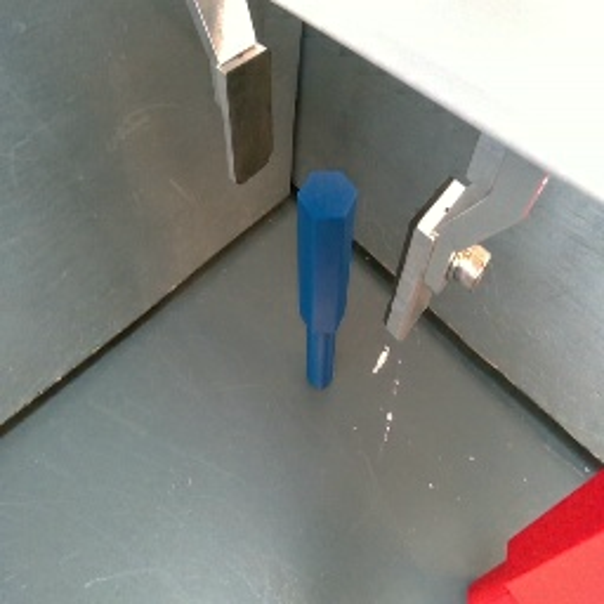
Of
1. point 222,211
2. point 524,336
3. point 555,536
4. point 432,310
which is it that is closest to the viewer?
point 555,536

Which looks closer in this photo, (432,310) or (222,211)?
(432,310)

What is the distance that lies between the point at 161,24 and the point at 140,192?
82mm

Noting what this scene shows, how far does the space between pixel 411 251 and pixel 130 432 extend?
167 millimetres

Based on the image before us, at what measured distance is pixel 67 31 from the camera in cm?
20.8

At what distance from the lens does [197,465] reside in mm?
193

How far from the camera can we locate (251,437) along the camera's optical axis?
0.200 meters

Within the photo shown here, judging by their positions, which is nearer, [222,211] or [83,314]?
[83,314]

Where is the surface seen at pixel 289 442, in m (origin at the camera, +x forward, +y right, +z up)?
(0.198, -0.003, -0.055)

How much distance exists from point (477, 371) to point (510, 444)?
3.5cm

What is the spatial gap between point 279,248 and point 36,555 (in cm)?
18.9

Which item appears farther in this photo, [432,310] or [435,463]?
[432,310]

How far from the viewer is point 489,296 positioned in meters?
0.210

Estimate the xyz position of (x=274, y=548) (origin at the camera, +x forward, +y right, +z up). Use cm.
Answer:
(17.3, -0.9, -8.6)

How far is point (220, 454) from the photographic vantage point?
196 millimetres

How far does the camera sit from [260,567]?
17.0cm

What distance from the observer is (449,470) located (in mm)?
190

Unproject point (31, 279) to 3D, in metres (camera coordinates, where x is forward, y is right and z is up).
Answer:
(0.201, -0.145, 0.010)

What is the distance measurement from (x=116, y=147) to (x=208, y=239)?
0.069m

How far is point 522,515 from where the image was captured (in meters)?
0.179

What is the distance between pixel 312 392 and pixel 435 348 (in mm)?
79

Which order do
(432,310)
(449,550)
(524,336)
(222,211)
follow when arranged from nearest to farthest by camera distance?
(449,550), (524,336), (432,310), (222,211)

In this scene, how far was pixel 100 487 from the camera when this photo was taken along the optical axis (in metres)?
0.188
